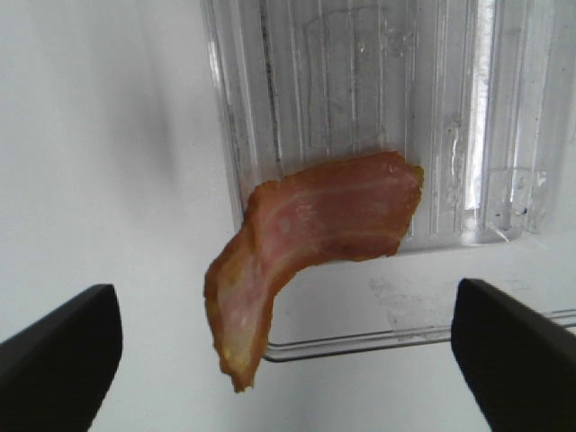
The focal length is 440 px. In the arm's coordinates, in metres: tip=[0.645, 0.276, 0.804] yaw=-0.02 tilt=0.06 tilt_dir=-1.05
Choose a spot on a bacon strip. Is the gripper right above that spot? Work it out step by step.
Bacon strip: at (306, 234)
Where the gripper would land: (279, 216)
Gap right in the picture ≈ 0.011 m
Gap up in the picture ≈ -0.011 m
Picture right, in the arm's axes = (cos(yaw), sin(yaw)) = (cos(-0.02), sin(-0.02)) = (1.000, -0.020)
Picture up, in the arm's axes = (-sin(yaw), cos(yaw)) = (0.020, 1.000)
Move = gap right · picture right + gap up · picture up = 0.011 · (1.000, -0.020) + (-0.011) · (0.020, 1.000) = (0.011, -0.011) m
New position = tip + move = (0.645, 0.276) + (0.011, -0.011) = (0.656, 0.265) m
Distance to move = √(0.011² + (-0.011)²) = 0.016 m
Lined up (within 0.02 m)? 0.016 < 0.02, so yes
